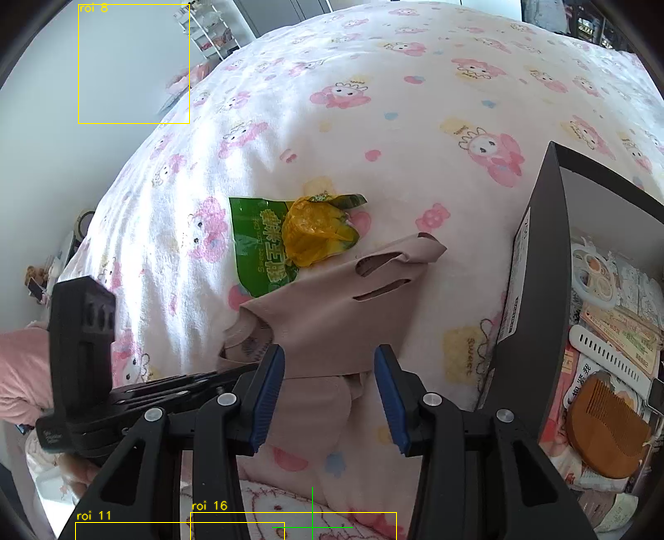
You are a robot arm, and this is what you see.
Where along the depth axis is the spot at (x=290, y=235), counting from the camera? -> The depth is 22.3 cm.
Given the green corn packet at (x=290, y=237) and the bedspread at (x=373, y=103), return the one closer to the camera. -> The green corn packet is in front.
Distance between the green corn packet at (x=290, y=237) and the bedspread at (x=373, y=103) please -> approx 21.6 cm
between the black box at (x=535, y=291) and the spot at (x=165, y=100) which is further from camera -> It would be the spot at (x=165, y=100).
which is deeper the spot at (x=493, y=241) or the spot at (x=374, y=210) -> My answer is the spot at (x=374, y=210).
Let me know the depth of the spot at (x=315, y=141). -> It's 27.1 cm away.
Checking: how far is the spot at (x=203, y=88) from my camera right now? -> Approximately 52.6 cm.
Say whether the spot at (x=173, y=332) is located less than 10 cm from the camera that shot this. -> No.
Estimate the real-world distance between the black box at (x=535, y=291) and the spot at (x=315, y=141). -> Close to 27.2 cm.
